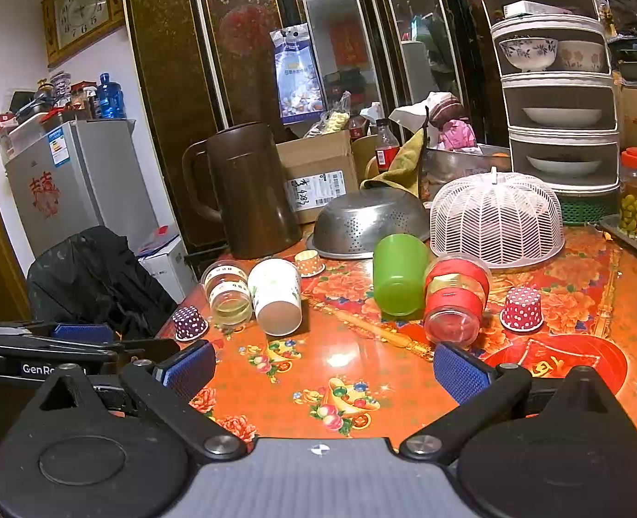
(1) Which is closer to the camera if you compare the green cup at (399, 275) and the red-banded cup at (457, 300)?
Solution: The red-banded cup.
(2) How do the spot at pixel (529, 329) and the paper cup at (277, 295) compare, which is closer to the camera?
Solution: The spot at pixel (529, 329).
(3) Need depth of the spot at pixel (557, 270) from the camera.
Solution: 37.4 cm.
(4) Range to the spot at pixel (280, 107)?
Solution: 107.2 cm.
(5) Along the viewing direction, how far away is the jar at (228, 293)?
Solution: 41.6 cm.
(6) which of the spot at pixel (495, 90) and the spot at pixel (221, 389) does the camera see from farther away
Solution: The spot at pixel (495, 90).
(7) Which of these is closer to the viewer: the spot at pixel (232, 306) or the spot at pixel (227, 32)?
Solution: The spot at pixel (232, 306).
